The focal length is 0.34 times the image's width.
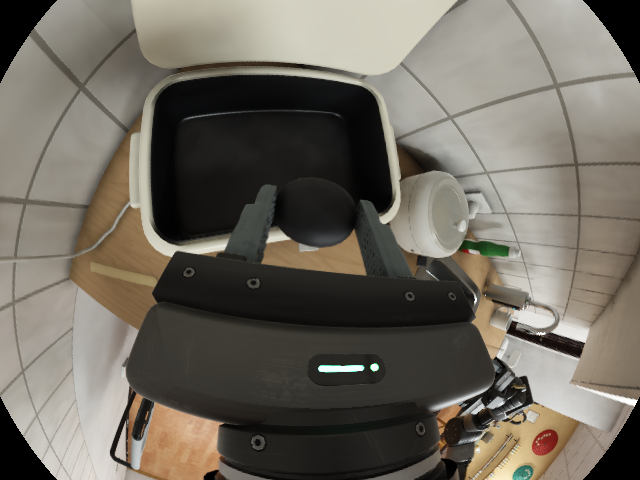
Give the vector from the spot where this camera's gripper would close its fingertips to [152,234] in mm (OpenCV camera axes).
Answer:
(-160, 20, 13)

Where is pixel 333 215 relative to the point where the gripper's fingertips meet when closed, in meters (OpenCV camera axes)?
(0.011, 0.009, -0.011)

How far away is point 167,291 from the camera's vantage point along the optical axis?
49 millimetres

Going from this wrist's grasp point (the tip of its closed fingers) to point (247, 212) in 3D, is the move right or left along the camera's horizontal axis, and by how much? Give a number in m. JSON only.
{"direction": "left", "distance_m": 0.036}

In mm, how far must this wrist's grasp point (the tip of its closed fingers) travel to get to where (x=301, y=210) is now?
18

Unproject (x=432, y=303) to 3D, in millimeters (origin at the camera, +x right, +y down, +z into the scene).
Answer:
(39, 22, 66)

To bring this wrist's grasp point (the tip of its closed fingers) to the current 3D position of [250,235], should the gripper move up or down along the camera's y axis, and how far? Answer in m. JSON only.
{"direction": "down", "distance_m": 0.023}

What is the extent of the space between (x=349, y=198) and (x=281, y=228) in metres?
0.050

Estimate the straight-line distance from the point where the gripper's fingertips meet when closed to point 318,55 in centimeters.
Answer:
18.5

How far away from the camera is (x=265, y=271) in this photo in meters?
0.064

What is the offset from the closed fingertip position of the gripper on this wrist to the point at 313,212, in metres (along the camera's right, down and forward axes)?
(-0.002, 0.008, -0.012)

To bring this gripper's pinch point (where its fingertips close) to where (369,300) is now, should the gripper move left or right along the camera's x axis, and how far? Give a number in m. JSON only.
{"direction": "right", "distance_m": 0.017}

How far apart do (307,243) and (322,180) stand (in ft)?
0.144

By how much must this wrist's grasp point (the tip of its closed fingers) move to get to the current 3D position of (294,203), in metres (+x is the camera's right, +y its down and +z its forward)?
(-0.014, 0.002, -0.014)

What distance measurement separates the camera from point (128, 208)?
0.247 meters

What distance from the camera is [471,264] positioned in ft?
1.909

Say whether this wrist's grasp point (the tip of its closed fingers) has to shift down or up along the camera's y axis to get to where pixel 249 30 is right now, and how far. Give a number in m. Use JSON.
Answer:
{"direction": "up", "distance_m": 0.175}

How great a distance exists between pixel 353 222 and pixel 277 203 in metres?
0.053

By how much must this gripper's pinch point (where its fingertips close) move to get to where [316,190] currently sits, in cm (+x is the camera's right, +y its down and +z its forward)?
(0.0, -0.7, -1.3)

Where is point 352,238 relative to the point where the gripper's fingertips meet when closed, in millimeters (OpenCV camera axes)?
(63, 23, 249)
